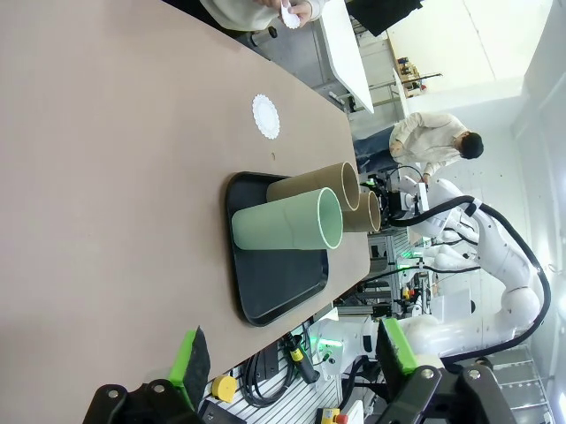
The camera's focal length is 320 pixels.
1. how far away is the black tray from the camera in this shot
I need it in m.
0.590 m
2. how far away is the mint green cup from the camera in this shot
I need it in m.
0.420 m
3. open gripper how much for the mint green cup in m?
0.073 m
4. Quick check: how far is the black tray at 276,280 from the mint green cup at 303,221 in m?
0.210 m
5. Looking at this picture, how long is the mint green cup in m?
0.170 m
